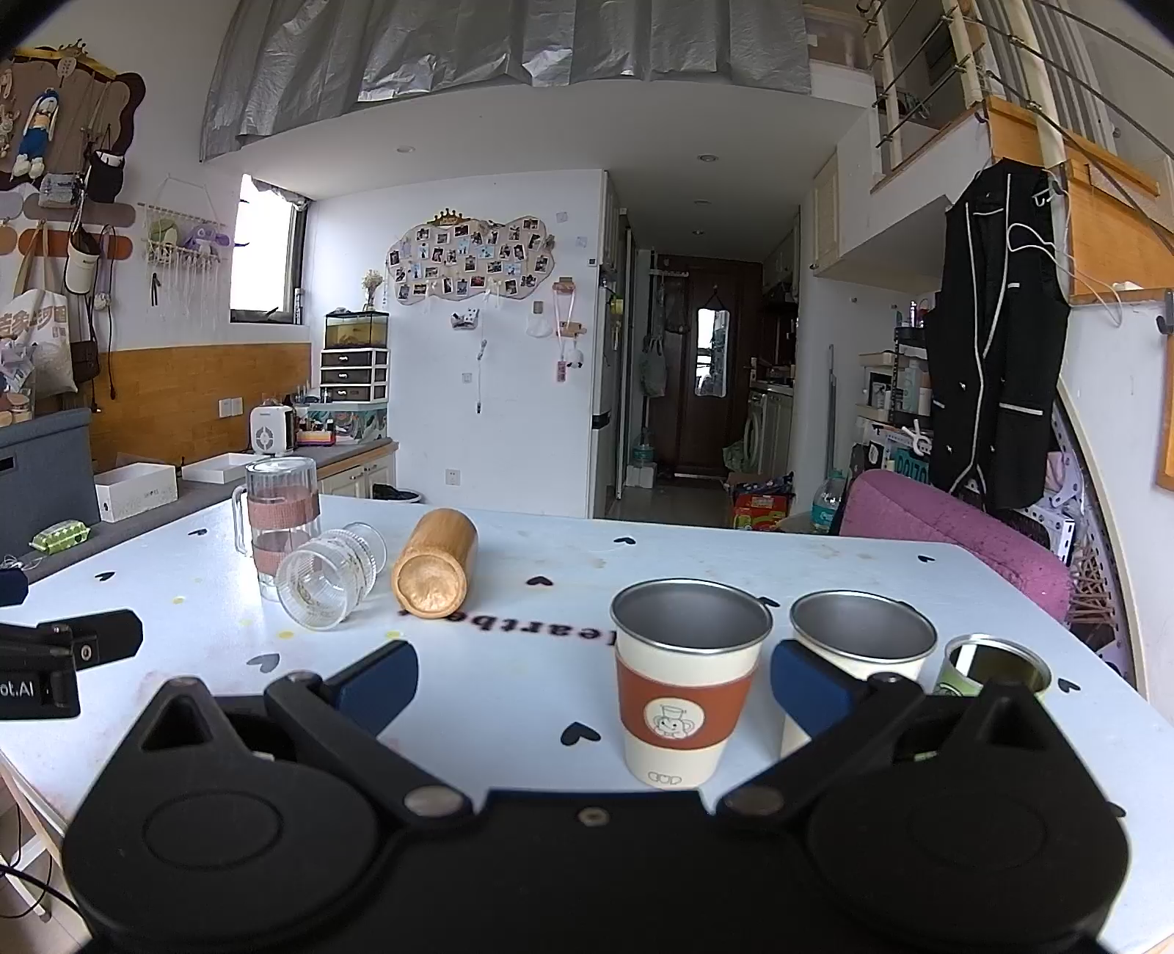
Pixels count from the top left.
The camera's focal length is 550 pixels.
Operator: With x counting up from the image's left edge, would assigning the wooden cup @ 430,574's x to the brown-sleeved cup @ 695,684 by mistake give an x that is too large or too small?
Robot: Too small
Operator: A guess about which side of the brown-sleeved cup @ 695,684 the wooden cup @ 430,574 is on turned out correct. Which side was guessed, left or right?
Robot: Left
